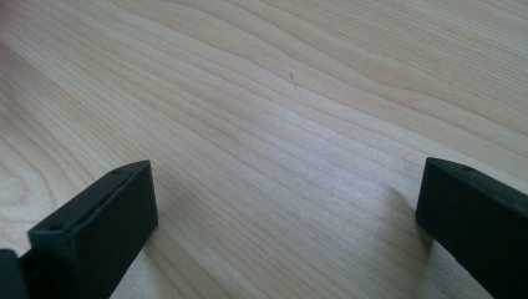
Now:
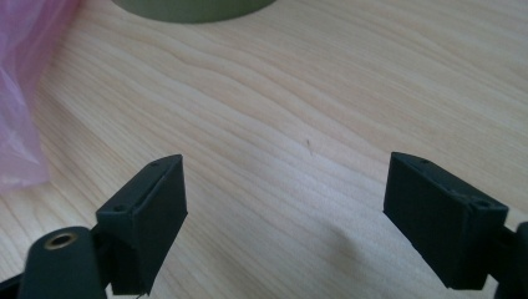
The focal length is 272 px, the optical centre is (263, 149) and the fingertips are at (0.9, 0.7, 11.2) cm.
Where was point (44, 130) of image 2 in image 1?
out of view
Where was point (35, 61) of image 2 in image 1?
out of view
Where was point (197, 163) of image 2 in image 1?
[163, 103]
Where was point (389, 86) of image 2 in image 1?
[385, 14]
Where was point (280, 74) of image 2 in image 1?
[260, 5]
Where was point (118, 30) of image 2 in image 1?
out of view
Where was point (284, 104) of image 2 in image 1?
[264, 36]
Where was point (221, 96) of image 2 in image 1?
[191, 31]
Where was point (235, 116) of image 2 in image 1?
[208, 51]
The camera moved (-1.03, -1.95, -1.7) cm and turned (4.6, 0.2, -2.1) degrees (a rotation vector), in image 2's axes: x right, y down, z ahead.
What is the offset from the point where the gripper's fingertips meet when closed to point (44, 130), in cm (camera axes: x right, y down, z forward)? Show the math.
In image 1: out of view, so can't triangulate
Depth by eye ≈ 14.5 cm
Right of the camera = (x - centre x) · depth / focal length = (44 - 263) · 14.5 / 272 = -11.7 cm
Down from the camera = (y - centre y) · depth / focal length = (130 - 149) · 14.5 / 272 = -1.0 cm
Offset = (right, down, depth) - fingertips = (-11.7, -1.0, 14.5) - (0.9, 0.7, 11.2) = (-12.6, -1.7, 3.3) cm
Between the fingers? no
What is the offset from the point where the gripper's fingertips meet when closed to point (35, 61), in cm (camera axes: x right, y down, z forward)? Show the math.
In image 1: out of view, so can't triangulate
Depth by eye ≈ 17.3 cm
Right of the camera ≈ -14.7 cm
Down from the camera ≈ -5.7 cm
Offset = (right, down, depth) - fingertips = (-14.7, -5.7, 17.3) - (0.9, 0.7, 11.2) = (-15.6, -6.4, 6.1) cm
Between the fingers? no
